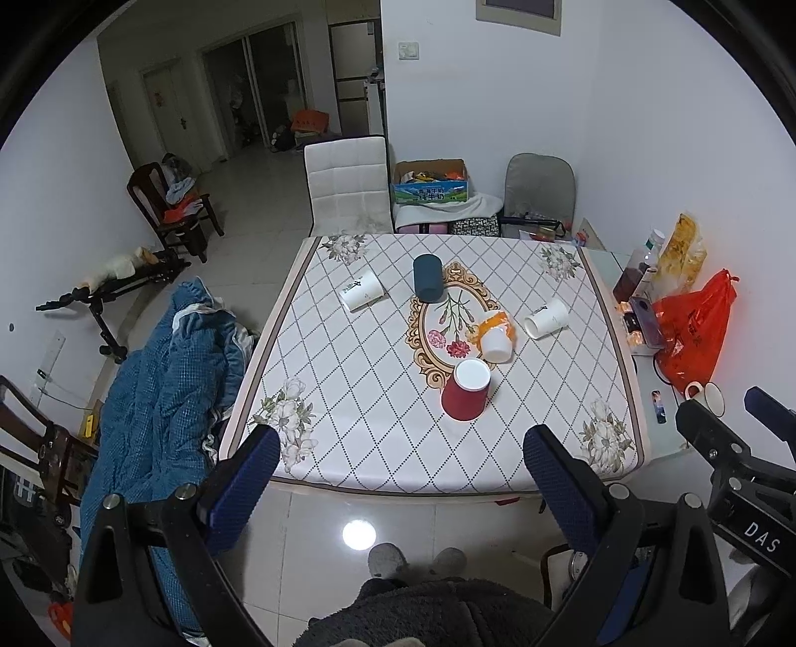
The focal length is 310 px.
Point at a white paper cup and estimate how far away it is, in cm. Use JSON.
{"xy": [363, 290], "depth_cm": 68.5}
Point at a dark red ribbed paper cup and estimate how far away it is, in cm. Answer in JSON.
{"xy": [465, 394], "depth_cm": 48.4}
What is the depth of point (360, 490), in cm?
50.6
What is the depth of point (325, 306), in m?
0.73
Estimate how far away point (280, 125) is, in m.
3.41
